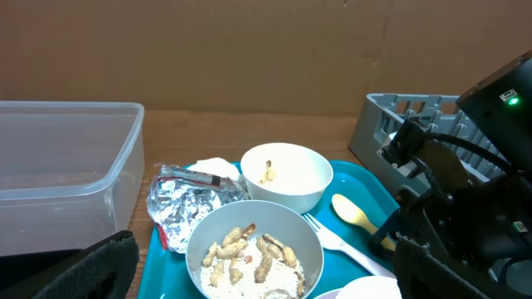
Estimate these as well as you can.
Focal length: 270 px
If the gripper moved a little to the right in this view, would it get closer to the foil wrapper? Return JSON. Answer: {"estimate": "no"}
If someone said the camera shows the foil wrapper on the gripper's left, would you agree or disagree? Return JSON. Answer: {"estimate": "agree"}
